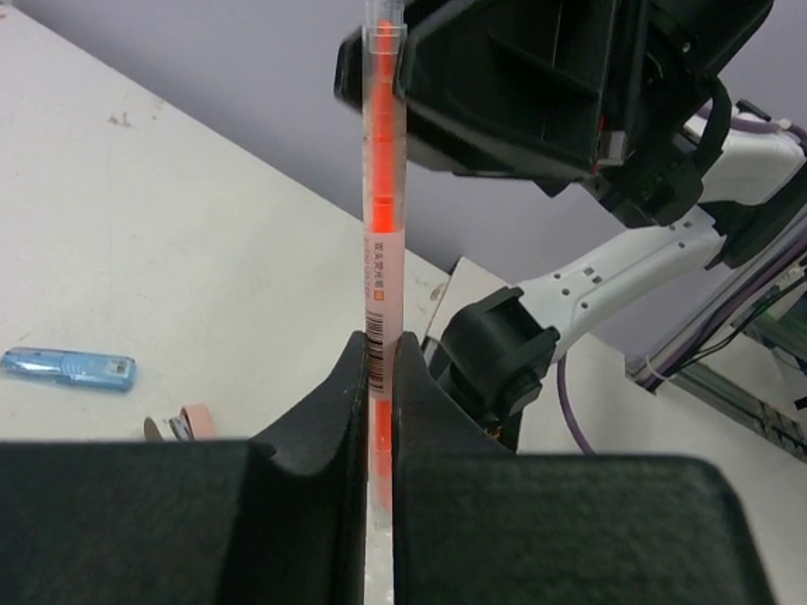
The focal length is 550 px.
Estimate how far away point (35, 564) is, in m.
0.029
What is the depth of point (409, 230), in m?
0.777
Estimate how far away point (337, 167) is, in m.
0.756
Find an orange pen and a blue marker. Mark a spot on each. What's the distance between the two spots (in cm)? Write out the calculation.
Orange pen: at (380, 222), depth ≈ 12.6 cm
Blue marker: at (68, 367), depth ≈ 39.0 cm
Offset across the image ≈ 25.0 cm
Depth offset = 39.0 − 12.6 = 26.4 cm
Distance = √(offset across the image² + depth offset²) = √(25.0² + 26.4²) = 36.4 cm
